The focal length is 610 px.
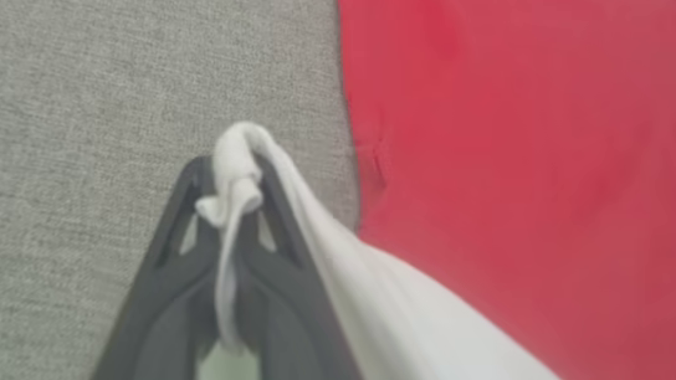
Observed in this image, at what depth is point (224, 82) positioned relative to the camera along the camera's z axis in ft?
0.650

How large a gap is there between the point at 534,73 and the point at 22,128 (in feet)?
0.704

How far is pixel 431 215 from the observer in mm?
196

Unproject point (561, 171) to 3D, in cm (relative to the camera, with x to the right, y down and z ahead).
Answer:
(8.1, -0.7, 23.7)

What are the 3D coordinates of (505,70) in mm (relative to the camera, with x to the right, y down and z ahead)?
(71, -52, 271)

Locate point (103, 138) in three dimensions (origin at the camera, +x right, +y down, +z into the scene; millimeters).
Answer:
(-67, -14, 165)

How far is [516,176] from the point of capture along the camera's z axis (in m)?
0.226

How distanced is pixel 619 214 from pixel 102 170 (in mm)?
181

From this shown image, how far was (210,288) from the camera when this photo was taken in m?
0.077

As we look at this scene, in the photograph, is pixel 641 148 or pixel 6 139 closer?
pixel 6 139

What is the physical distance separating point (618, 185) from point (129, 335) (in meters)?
0.220

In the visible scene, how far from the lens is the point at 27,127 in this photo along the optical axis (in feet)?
0.517

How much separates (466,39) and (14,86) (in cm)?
19.1

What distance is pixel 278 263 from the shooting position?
0.261 feet

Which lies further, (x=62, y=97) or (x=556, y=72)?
(x=556, y=72)

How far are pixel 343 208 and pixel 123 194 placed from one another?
0.064 metres

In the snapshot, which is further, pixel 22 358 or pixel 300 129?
pixel 300 129

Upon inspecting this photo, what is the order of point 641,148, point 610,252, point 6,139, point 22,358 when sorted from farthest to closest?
1. point 641,148
2. point 610,252
3. point 6,139
4. point 22,358

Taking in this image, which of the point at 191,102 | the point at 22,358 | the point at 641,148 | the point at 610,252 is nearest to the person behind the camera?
the point at 22,358

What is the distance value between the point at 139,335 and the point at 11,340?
7.8 cm

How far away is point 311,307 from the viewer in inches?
2.91

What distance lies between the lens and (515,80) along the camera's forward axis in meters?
0.268

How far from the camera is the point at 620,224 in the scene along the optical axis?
0.231 m
